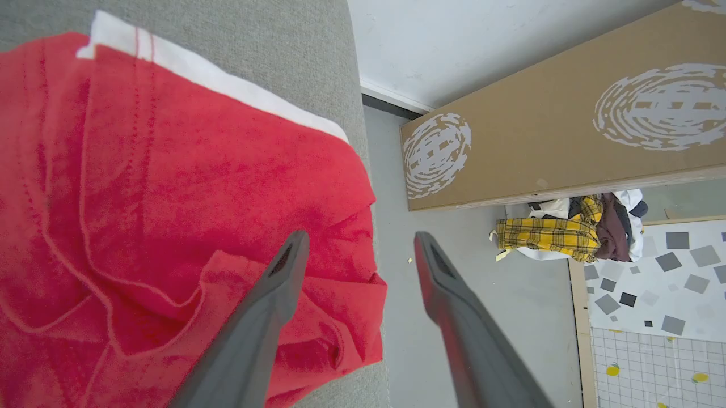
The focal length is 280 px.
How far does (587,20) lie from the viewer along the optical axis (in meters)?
0.49

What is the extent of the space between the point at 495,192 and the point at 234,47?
1.912 feet

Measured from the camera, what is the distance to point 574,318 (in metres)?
1.34

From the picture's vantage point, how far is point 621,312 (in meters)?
1.30

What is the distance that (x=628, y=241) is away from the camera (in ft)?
2.69

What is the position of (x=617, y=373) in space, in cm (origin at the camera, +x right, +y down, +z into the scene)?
(126.2, 84.6, 129.8)

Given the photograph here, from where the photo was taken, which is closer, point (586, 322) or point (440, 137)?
point (440, 137)

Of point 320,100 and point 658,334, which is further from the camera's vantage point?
point 658,334

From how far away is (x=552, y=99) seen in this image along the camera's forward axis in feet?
1.72

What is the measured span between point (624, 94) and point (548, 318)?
3.453 ft

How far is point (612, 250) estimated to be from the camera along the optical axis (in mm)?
846

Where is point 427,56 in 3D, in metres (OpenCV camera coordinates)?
(0.139, -0.303, 0.581)

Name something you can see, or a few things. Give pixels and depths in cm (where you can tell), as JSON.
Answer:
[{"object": "garment", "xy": [170, 187]}, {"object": "brown cardboard panel", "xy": [567, 114], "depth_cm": 50.4}]

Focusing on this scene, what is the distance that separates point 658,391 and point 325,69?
194.0 centimetres

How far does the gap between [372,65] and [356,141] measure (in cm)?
43.8

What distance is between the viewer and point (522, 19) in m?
0.48

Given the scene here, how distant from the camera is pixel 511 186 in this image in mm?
589
